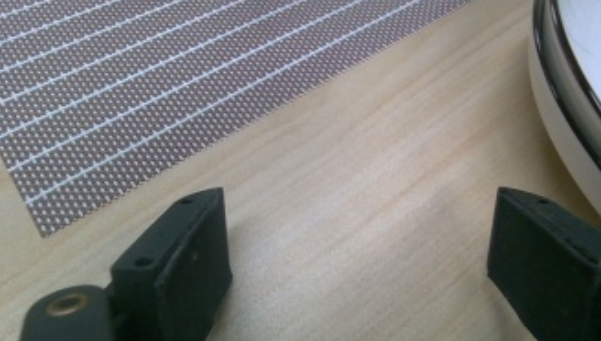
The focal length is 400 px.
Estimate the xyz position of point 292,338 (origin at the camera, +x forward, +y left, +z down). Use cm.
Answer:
(9.8, 0.2, 4.2)

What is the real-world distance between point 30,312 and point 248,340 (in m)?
0.05

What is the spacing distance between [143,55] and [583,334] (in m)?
0.15

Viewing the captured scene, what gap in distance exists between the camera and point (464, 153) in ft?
0.42

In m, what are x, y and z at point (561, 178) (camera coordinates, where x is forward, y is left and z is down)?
(0.124, -0.085, 0.003)

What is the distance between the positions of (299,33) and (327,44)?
0.037 ft

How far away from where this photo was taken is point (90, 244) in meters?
0.11

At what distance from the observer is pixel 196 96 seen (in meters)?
0.14

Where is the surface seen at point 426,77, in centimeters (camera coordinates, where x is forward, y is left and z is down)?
(14.4, -4.6, -3.4)

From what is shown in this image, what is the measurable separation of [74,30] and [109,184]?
2.64 inches

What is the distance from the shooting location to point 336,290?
0.10 m

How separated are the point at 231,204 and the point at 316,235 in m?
0.03

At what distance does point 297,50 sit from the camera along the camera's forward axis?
148mm

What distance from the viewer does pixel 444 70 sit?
146 mm

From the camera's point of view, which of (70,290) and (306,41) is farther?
(306,41)

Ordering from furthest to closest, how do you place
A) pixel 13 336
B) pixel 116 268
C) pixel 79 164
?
1. pixel 79 164
2. pixel 13 336
3. pixel 116 268

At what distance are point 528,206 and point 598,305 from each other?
24 millimetres

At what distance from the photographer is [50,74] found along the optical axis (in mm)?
138

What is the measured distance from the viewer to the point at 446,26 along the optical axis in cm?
15.7

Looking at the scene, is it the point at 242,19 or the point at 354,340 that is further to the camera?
the point at 242,19

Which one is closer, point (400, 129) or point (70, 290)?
point (70, 290)

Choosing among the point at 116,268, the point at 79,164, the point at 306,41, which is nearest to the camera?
the point at 116,268

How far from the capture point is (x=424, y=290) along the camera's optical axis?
4.14 inches
